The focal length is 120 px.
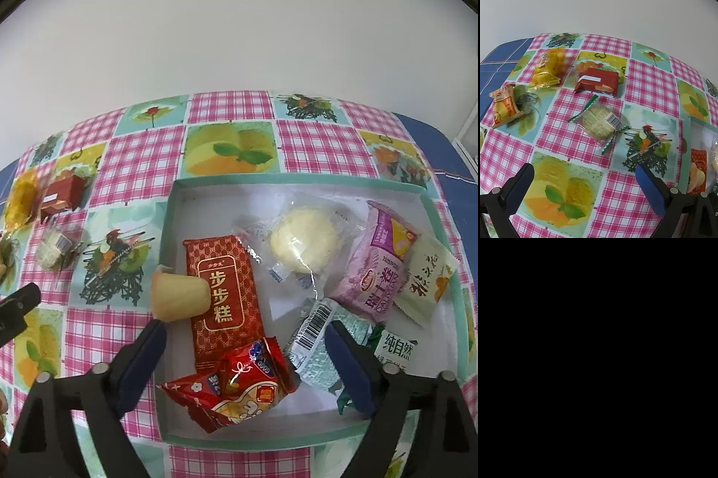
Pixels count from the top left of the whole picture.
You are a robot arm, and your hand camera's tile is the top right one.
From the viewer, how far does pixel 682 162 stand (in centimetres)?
17.5

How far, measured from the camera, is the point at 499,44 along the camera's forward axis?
0.368 m

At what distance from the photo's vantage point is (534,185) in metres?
0.151

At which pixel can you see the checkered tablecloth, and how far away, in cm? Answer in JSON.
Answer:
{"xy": [564, 132], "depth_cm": 19.6}

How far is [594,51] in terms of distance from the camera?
276 mm

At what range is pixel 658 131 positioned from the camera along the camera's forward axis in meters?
0.206

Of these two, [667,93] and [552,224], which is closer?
[552,224]

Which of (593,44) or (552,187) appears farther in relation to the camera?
(593,44)

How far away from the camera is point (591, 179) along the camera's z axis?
165 millimetres

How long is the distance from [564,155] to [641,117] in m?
0.147

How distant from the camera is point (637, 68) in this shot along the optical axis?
26.2cm

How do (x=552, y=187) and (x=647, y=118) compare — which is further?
(x=647, y=118)

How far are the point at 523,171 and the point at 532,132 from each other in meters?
0.128

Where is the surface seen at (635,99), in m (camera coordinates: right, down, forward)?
(0.071, -0.038, 0.229)

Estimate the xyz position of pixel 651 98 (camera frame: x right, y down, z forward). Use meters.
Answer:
(0.105, -0.041, 0.232)

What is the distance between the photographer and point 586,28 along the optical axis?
29.9 centimetres

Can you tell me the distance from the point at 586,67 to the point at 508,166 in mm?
252

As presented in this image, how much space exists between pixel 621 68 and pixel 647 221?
30.0cm
